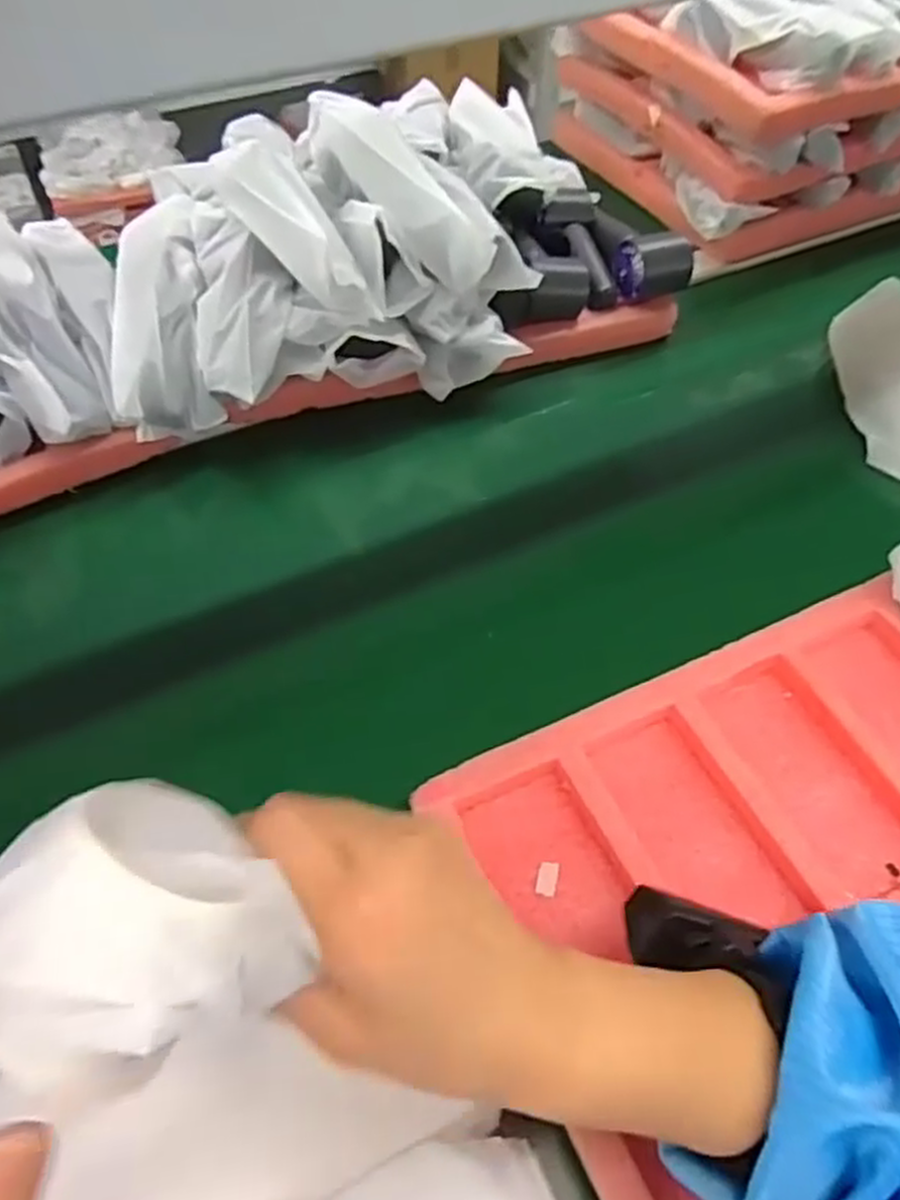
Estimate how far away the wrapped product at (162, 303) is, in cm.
62.1
